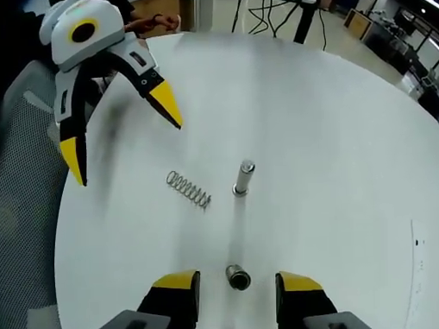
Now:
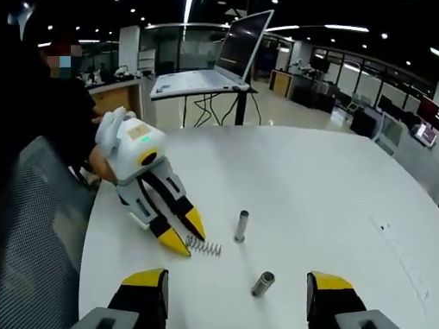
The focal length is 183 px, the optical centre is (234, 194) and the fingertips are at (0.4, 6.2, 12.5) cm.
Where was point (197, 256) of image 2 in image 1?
[177, 201]
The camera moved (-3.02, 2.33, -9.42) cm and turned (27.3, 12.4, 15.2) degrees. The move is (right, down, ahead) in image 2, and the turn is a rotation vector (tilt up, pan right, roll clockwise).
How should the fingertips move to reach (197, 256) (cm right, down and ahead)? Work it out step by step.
Same point in image 1: (177, 201)
Lens distortion: small
With the camera's turn undone = (177, 201) rotated by (-27.3, -12.4, -15.2) degrees = (133, 330)
Parallax in y = 330 − 256 = 74 px
Pixels from centre = 330 − 194 = 136 px
Depth = (focal length × move down − pixels from centre × move ahead) / parallax = (183 × 2.33 − 136 × (-9.42)) / 74 = (426.39 − (-1281.12)) / 74 = 1707.51 / 74 = 23.1 cm
Right of the camera ≈ -4.9 cm
Down from the camera ≈ 8.3 cm
Offset = (right, down, depth) − fingertips = (-4.9, 8.3, 23.1) − (0.4, 6.2, 12.5) = (-5.3, 2.1, 10.6) cm
Is that point where the fingertips would close? no
